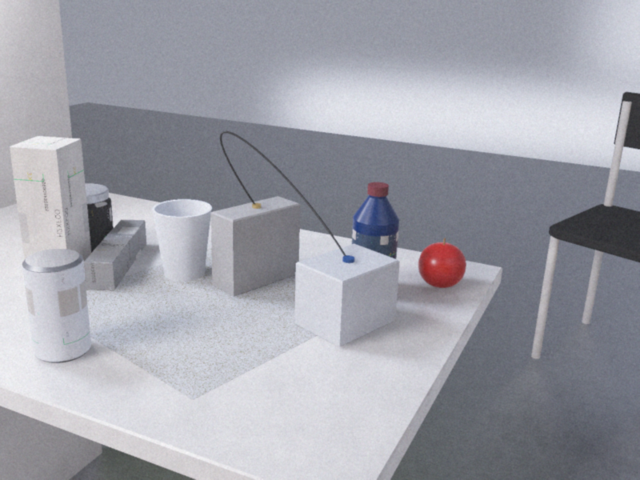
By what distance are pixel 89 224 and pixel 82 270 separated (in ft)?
1.030

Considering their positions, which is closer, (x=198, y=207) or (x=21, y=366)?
(x=21, y=366)

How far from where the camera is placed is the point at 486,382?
211.8 centimetres

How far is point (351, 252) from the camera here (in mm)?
912

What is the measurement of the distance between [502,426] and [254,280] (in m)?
1.187

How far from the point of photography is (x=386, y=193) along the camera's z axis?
3.150 feet

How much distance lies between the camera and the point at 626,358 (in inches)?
90.27

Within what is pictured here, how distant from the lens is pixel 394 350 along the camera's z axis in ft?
2.787

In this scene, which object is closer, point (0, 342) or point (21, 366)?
point (21, 366)

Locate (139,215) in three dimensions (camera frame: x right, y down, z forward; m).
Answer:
(-0.349, -0.047, 1.310)

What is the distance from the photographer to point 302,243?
119.6 centimetres

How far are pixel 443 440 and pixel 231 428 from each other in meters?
1.274

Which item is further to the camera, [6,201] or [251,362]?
[6,201]

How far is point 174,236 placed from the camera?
39.00 inches

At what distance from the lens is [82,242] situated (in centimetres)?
103.7

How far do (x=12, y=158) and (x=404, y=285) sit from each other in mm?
599

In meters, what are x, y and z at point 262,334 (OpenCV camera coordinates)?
(-0.074, 0.123, 0.876)
